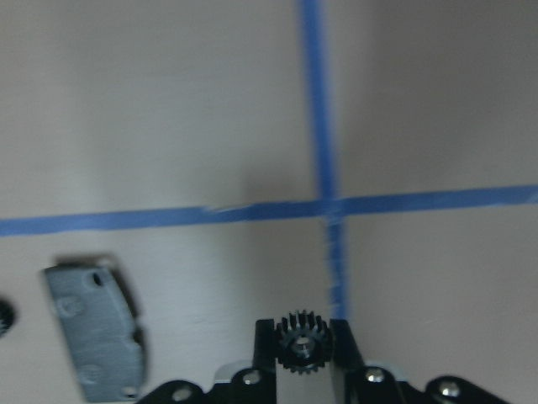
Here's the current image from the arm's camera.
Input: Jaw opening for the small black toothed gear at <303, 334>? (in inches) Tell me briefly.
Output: Looks like 0.8 inches.
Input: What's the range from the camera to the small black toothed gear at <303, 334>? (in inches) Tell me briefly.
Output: It's 5.6 inches away.
